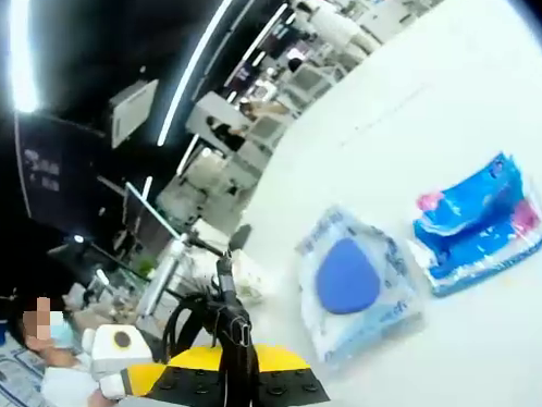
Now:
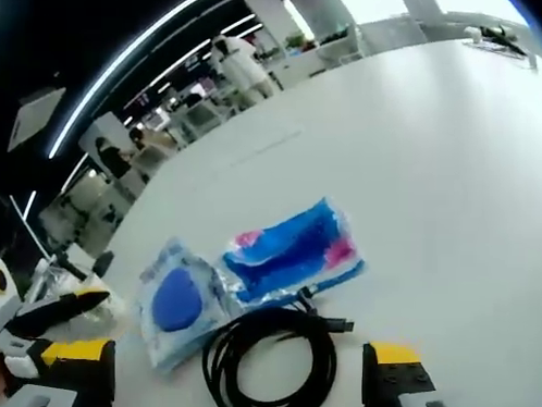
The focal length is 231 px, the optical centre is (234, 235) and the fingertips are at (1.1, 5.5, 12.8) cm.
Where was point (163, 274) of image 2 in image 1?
[326, 246]
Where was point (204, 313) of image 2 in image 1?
[385, 294]
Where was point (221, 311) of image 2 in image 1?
[408, 291]
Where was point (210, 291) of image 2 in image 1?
[391, 266]
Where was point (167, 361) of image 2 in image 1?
[339, 352]
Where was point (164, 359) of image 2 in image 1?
[335, 349]
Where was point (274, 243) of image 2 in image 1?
[463, 207]
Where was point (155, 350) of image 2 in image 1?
[321, 338]
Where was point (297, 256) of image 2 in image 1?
[485, 223]
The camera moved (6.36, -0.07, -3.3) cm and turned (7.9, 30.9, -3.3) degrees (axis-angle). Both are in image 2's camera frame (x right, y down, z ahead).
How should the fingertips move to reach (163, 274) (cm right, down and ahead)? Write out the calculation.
Same point in image 1: (326, 246)
Lens distortion: too large to triangulate
Estimated depth ≈ 34.8 cm
Right of the camera ≈ -11.1 cm
Down from the camera ≈ 6.2 cm
From the fingertips = (right, down, depth) − fingertips = (-11.1, 6.2, 34.8) − (1.1, 5.5, 12.8) = (-12.2, 0.7, 22.0) cm
Between the fingers? no
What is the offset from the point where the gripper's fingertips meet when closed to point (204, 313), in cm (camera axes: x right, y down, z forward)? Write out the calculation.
Same point in image 1: (385, 294)
Lens distortion: too large to triangulate
Estimated depth ≈ 24.6 cm
Right of the camera ≈ -3.4 cm
Down from the camera ≈ 8.8 cm
From the fingertips = (right, down, depth) − fingertips = (-3.4, 8.8, 24.6) − (1.1, 5.5, 12.8) = (-4.5, 3.3, 11.8) cm
Between the fingers? no
